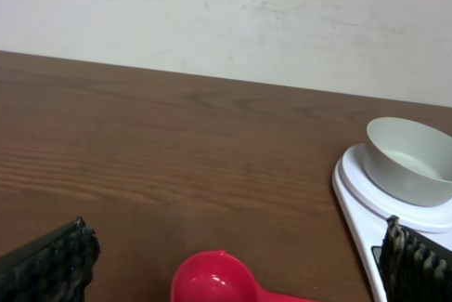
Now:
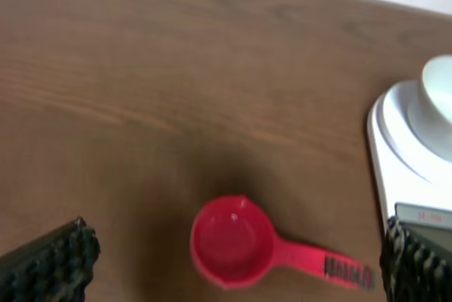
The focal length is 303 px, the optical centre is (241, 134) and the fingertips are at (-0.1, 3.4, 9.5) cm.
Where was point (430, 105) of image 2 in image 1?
[378, 153]
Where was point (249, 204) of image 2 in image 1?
[228, 257]
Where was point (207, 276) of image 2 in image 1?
out of view
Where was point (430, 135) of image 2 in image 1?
[390, 184]
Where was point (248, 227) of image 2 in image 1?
[229, 281]
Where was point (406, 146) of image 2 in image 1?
[373, 196]
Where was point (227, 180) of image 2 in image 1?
[205, 244]
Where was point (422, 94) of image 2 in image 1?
[371, 147]
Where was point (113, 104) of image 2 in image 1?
[91, 183]
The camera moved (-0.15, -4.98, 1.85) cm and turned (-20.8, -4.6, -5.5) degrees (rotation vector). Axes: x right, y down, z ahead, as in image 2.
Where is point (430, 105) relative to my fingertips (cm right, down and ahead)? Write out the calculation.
In image 1: (378, 153)
Lens distortion: small
Corrected for the turn = (378, 153) rotated by (20.8, 4.6, 5.5) degrees = (417, 54)
Parallax in y = 54 − 105 = -51 px
Pixels from centre = 54 − 134 = -80 px
Depth = (focal length × move down − pixels from centre × move ahead) / parallax = (303 × (-4.98) − (-80) × 1.85) / (-51) = (-1508.94 − (-148)) / (-51) = -1360.94 / (-51) = 26.7 cm
Right of the camera ≈ 16.8 cm
Down from the camera ≈ -2.6 cm
From the fingertips = (right, down, depth) − fingertips = (16.8, -2.6, 26.7) − (-0.1, 3.4, 9.5) = (16.9, -6.0, 17.2) cm
Is that point where the fingertips would close? no
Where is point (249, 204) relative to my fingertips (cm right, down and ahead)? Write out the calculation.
In image 1: (228, 257)
Lens distortion: small
Corrected for the turn = (228, 257) rotated by (20.8, 4.6, 5.5) degrees = (247, 140)
Parallax in y = 140 − 204 = -64 px
Pixels from centre = 140 − 134 = 6 px
Depth = (focal length × move down − pixels from centre × move ahead) / parallax = (303 × (-4.98) − 6 × 1.85) / (-64) = (-1508.94 − 11.1) / (-64) = -1520.04 / (-64) = 23.8 cm
Right of the camera = (x − centre x) × depth / focal length = (249 − 241) × 23.8 / 303 = 0.6 cm
Down from the camera = (y − centre y) × depth / focal length = (204 − 134) × 23.8 / 303 = 5.5 cm
From the fingertips = (right, down, depth) − fingertips = (0.6, 5.5, 23.8) − (-0.1, 3.4, 9.5) = (0.7, 2.1, 14.3) cm
Is that point where the fingertips would close? no
